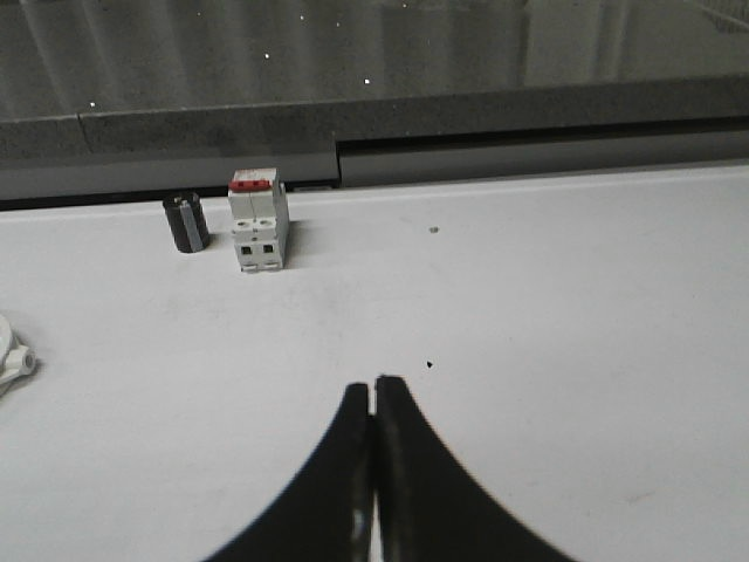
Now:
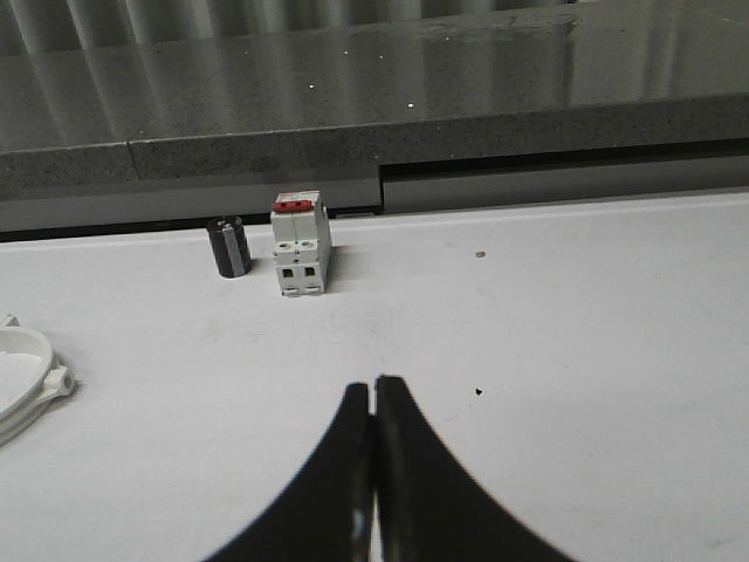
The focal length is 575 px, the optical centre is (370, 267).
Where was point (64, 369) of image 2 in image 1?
[25, 349]
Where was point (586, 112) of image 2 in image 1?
[536, 93]
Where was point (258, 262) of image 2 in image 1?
[216, 237]
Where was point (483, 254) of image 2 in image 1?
[437, 229]
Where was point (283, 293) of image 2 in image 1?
[242, 269]
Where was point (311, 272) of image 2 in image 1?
[270, 249]
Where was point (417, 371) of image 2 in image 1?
[373, 346]
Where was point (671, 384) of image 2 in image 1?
[603, 355]
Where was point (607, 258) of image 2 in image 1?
[552, 234]
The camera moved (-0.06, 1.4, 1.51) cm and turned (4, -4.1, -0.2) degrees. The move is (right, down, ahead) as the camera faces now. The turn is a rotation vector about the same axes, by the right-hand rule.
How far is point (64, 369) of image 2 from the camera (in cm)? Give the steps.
In image 1: (25, 349)
Lens distortion: small
With the camera's turn undone = (25, 349) rotated by (-4, 4.1, 0.2) degrees = (75, 385)
Shift in y = 385 − 369 = 16 px
Pixels from centre = 385 − 267 = 118 px
Depth = (focal length × move down − pixels from centre × move ahead) ÷ shift = (575 × 1.4 − 118 × 1.51) ÷ 16 = (805 − 178.18) ÷ 16 = 626.82 ÷ 16 = 39.2 cm
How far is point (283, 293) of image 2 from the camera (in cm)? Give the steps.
In image 1: (242, 269)
Lens distortion: small
With the camera's turn undone = (242, 269) rotated by (-4, 4.1, 0.2) degrees = (284, 309)
Shift in y = 309 − 293 = 16 px
Pixels from centre = 309 − 267 = 42 px
Depth = (focal length × move down − pixels from centre × move ahead) ÷ shift = (575 × 1.4 − 42 × 1.51) ÷ 16 = (805 − 63.42) ÷ 16 = 741.58 ÷ 16 = 46.3 cm
